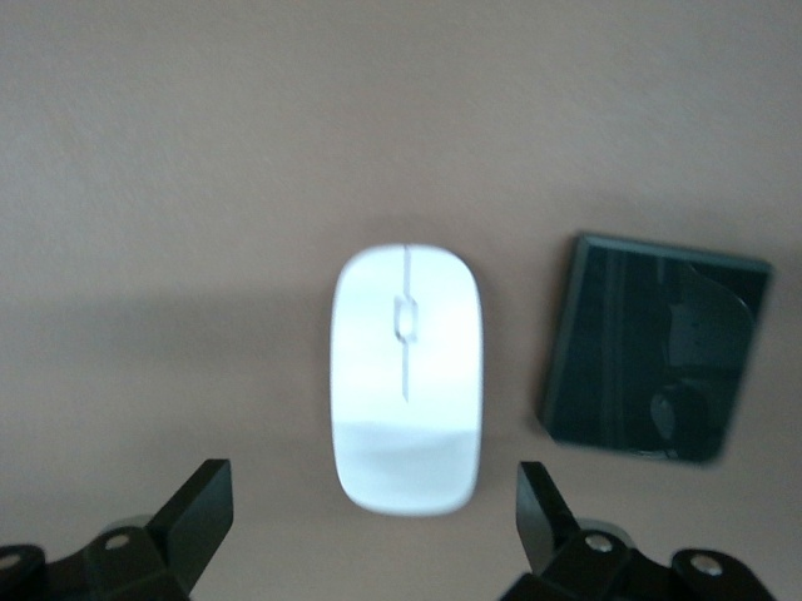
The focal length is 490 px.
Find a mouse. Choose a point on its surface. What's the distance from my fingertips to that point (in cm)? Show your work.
Where the fingertips would meet: pixel (374, 489), depth ≈ 16.4 cm
Mouse: pixel (405, 382), depth ≈ 18.5 cm
Forward = object depth - fingertip depth = 18.5 - 16.4 = 2.1 cm
Right of the fingertips ≈ 1.0 cm
Down from the fingertips ≈ -3.3 cm
Distance = √(forward² + right² + down²) = √(2.1² + 1.0² + (-3.3)²) = 4.0 cm
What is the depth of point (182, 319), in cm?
20.8
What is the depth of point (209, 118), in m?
0.195
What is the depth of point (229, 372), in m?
0.210
